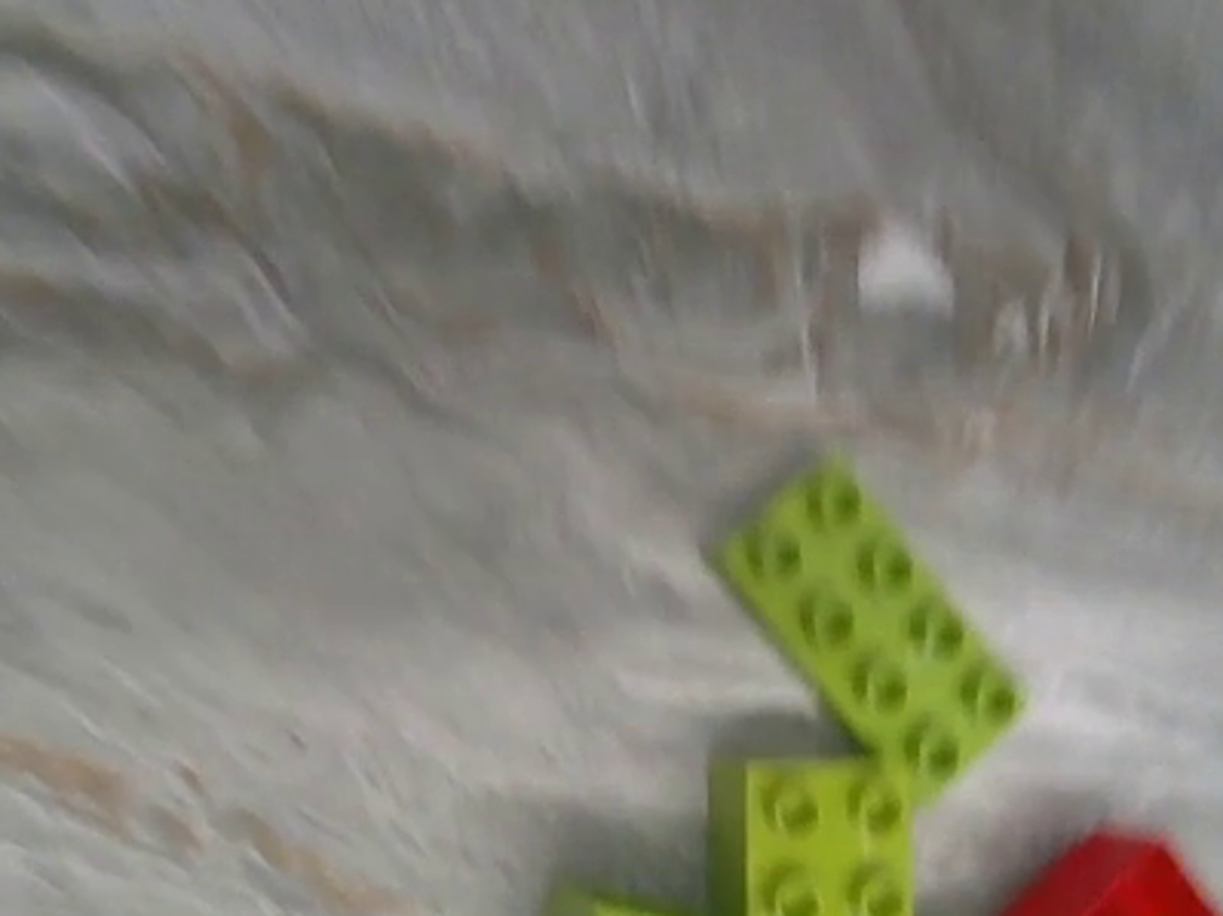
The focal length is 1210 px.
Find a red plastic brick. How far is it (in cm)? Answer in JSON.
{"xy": [1117, 902], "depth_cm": 22.1}
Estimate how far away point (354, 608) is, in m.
0.22
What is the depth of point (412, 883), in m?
0.22
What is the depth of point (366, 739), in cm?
21.9
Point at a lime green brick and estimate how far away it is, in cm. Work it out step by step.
Location: (822, 568)
Edge pixels: (771, 503), (972, 758)
Span in pixels = √((972 − 771)² + (758 − 503)²) = 325 px
Physical span ≈ 6.3 cm
Distance from the camera = focal length × physical span ÷ span in pixels = 1210 × 6.3 ÷ 325 = 23.5 cm
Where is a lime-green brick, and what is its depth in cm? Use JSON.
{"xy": [810, 834], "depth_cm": 21.2}
